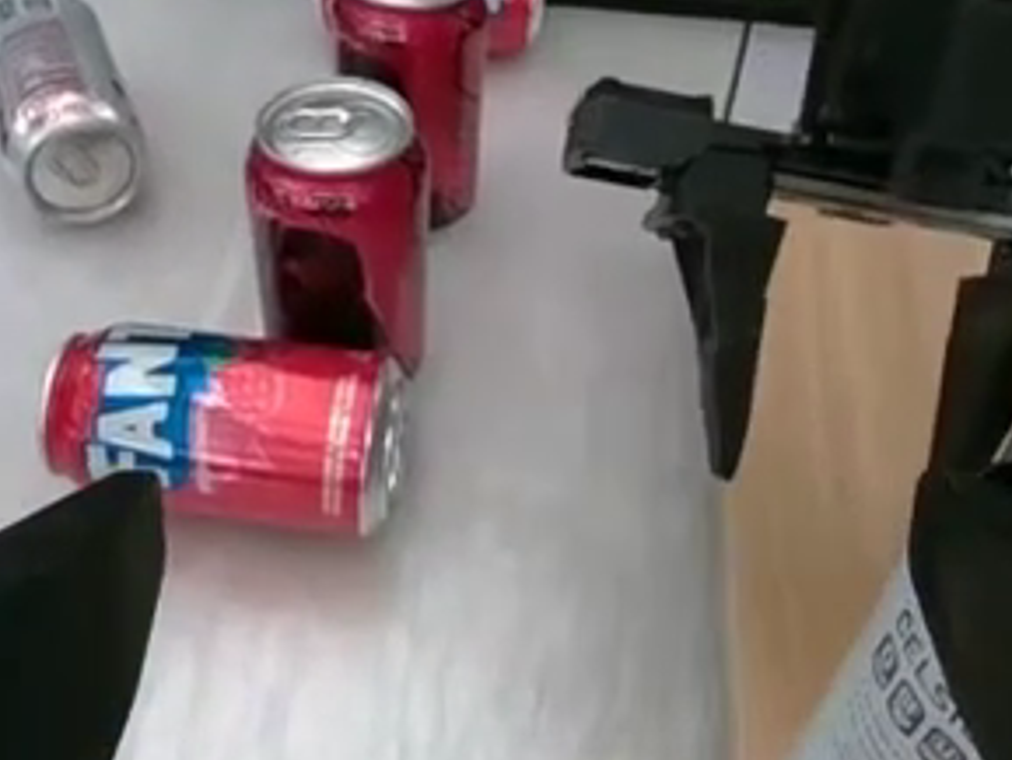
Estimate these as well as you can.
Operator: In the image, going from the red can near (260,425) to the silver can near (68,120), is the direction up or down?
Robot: Up
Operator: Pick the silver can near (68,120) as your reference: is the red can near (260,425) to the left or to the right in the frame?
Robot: Right
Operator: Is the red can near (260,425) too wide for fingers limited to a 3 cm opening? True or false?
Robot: True
